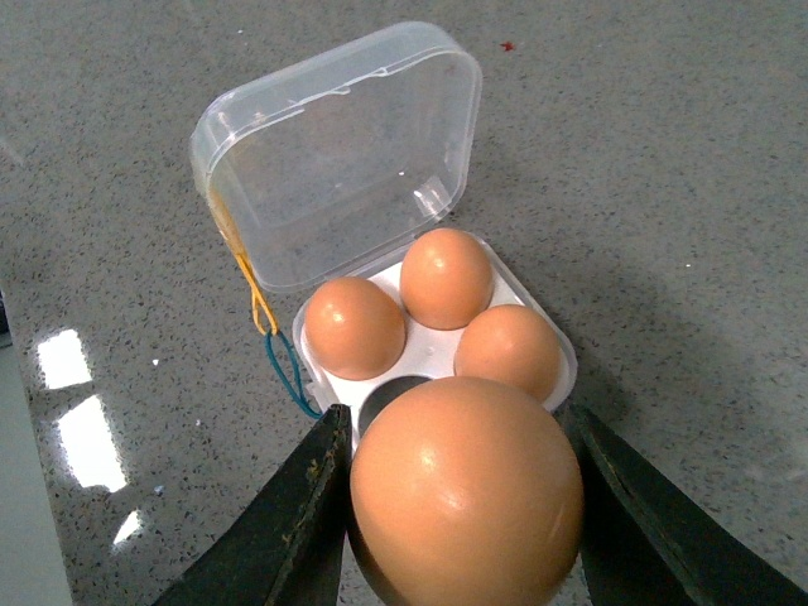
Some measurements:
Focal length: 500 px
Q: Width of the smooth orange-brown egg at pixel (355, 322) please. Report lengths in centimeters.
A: 4.4 centimeters.
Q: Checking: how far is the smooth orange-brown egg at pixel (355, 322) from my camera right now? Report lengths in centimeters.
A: 20.1 centimeters.
